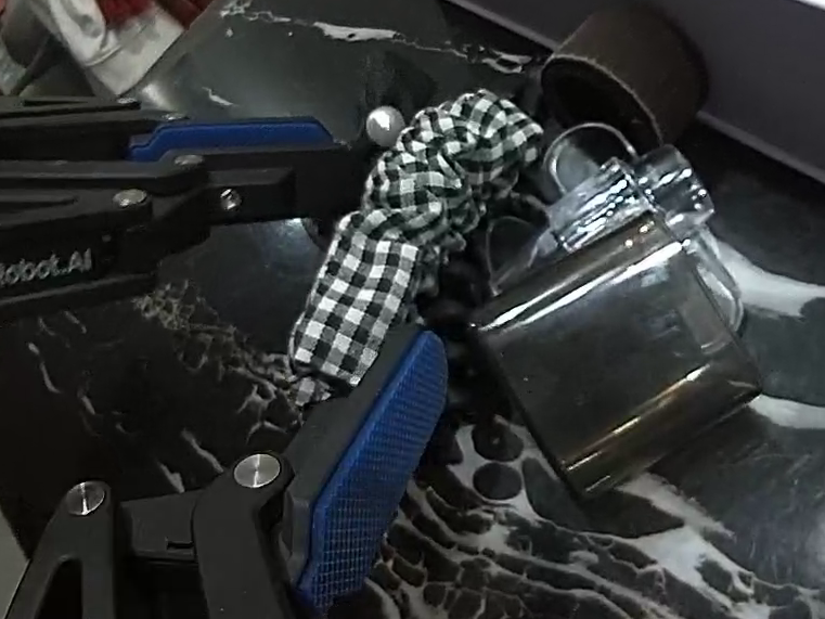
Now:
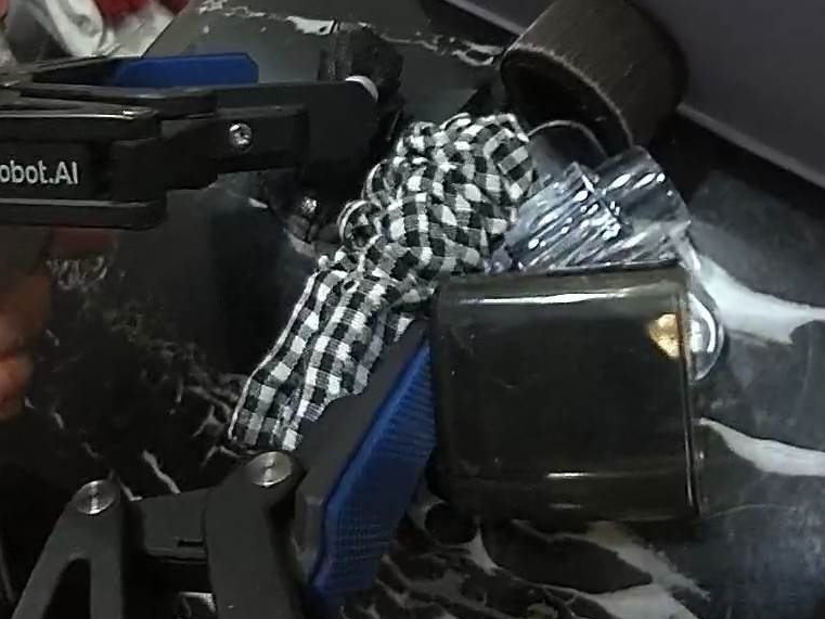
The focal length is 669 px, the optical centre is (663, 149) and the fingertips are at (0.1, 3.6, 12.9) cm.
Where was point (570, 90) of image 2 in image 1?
[609, 95]
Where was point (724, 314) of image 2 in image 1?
[742, 291]
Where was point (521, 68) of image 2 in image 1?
[563, 75]
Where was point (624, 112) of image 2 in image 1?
[657, 115]
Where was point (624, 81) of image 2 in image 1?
[659, 88]
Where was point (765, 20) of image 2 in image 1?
[776, 35]
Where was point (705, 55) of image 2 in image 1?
[722, 67]
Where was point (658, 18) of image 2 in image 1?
[684, 32]
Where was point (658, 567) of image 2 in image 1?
[689, 511]
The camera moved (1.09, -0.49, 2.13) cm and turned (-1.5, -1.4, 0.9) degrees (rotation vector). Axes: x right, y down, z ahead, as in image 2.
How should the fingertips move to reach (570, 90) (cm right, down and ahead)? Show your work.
Match in image 1: (609, 95)
Lens distortion: small
Without the rotation = (609, 95) rotated by (1.5, 1.4, -0.9) degrees = (624, 78)
Disparity in x = 624 - 570 = 54 px
Pixels from centre = 624 - 663 = -39 px
Depth = (focal length * move right - pixels from centre * move ahead) / disparity = (669 * 1.09 - (-39) * 2.13) / 54 = (729.21 - (-83.07)) / 54 = 812.28 / 54 = 15.0 cm
Right of the camera = (x - centre x) * depth / focal length = (570 - 663) * 15.0 / 669 = -2.1 cm
Down from the camera = (y - centre y) * depth / focal length = (90 - 149) * 15.0 / 669 = -1.3 cm
From the fingertips = (right, down, depth) - fingertips = (-2.1, -1.3, 15.0) - (0.1, 3.6, 12.9) = (-2.2, -4.9, 2.1) cm
Between the fingers? no
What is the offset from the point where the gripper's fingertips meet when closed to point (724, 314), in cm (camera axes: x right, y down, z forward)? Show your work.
Match in image 1: (742, 291)
Lens distortion: small
Without the rotation = (742, 291) rotated by (1.5, 1.4, -0.9) degrees = (760, 272)
Disparity in y = 272 - 314 = -42 px
Pixels from centre = 272 - 149 = 123 px
Depth = (focal length * move down - pixels from centre * move ahead) / disparity = (669 * (-0.49) - 123 * 2.13) / (-42) = (-327.81 - 261.99) / (-42) = -589.8 / (-42) = 14.0 cm
Right of the camera = (x - centre x) * depth / focal length = (724 - 663) * 14.0 / 669 = 1.3 cm
Down from the camera = (y - centre y) * depth / focal length = (314 - 149) * 14.0 / 669 = 3.5 cm
From the fingertips = (right, down, depth) - fingertips = (1.3, 3.5, 14.0) - (0.1, 3.6, 12.9) = (1.2, -0.1, 1.1) cm
Between the fingers? maybe
